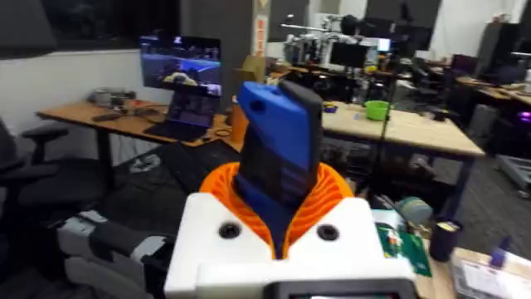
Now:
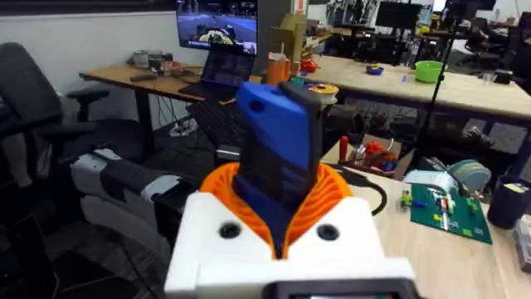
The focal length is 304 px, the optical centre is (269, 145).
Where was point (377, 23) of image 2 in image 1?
[331, 62]
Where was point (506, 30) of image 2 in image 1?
[441, 69]
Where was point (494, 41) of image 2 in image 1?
[431, 79]
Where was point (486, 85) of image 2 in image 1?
[426, 123]
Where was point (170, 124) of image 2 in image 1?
[131, 160]
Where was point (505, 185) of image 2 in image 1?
[439, 224]
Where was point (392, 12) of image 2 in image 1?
[343, 52]
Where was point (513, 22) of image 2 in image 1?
[446, 61]
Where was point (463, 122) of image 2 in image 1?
[409, 155]
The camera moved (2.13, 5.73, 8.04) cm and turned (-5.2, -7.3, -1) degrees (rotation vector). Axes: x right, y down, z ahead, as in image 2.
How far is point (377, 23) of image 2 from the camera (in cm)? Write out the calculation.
In image 1: (331, 62)
Lens distortion: small
With the camera's turn undone = (331, 62) rotated by (5.2, 7.3, 1) degrees = (377, 29)
Parallax in y = 29 - 23 = 6 px, too small to triangulate
Depth ≈ 501.1 cm
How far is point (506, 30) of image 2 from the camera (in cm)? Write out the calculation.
In image 1: (441, 69)
Lens distortion: small
With the camera's turn undone = (441, 69) rotated by (5.2, 7.3, 1) degrees = (504, 34)
Parallax in y = 34 - 30 = 4 px, too small to triangulate
Depth ≈ 540.4 cm
